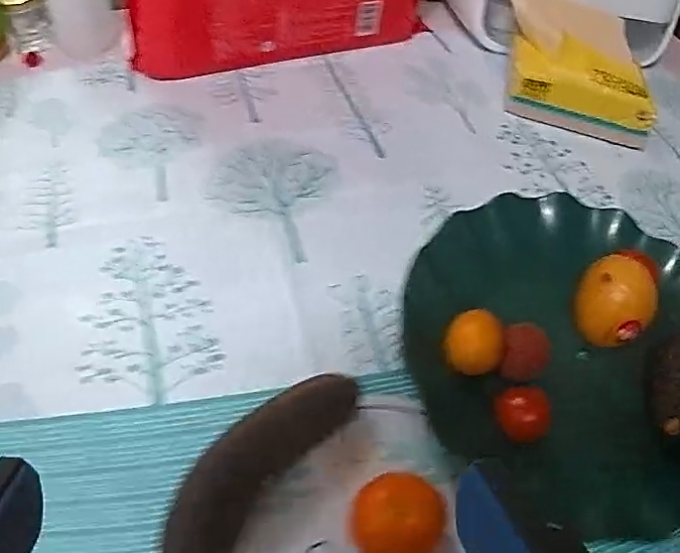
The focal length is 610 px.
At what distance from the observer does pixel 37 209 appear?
40.6cm

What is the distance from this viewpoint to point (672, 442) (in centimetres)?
31.6

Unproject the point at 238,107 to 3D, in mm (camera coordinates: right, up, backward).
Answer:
(-83, 143, -498)

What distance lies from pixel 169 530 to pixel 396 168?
1.022ft

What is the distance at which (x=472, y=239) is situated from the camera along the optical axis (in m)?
0.392

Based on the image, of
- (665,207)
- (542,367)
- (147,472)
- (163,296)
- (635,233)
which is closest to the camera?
(147,472)

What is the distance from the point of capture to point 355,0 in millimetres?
522

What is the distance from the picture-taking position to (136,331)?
34.8 centimetres

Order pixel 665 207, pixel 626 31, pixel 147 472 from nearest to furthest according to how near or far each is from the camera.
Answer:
pixel 147 472 < pixel 665 207 < pixel 626 31

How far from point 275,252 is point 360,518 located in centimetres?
19.1

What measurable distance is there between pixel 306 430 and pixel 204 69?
1.197ft

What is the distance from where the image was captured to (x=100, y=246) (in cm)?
38.8

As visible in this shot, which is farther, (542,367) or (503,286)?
(503,286)

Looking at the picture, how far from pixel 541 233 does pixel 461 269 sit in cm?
7.2

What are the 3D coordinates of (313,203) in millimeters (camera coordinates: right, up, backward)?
(-18, 52, -428)

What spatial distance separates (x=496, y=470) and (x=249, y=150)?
15.31 inches

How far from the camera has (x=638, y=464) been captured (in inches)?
12.26

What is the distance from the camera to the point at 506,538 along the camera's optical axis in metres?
0.093

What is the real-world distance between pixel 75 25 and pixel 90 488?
453 mm

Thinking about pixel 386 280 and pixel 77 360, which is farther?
pixel 386 280

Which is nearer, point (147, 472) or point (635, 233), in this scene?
point (147, 472)

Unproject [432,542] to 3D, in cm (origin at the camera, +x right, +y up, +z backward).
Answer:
(4.5, -12.0, -25.9)

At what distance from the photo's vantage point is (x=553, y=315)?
1.226 feet
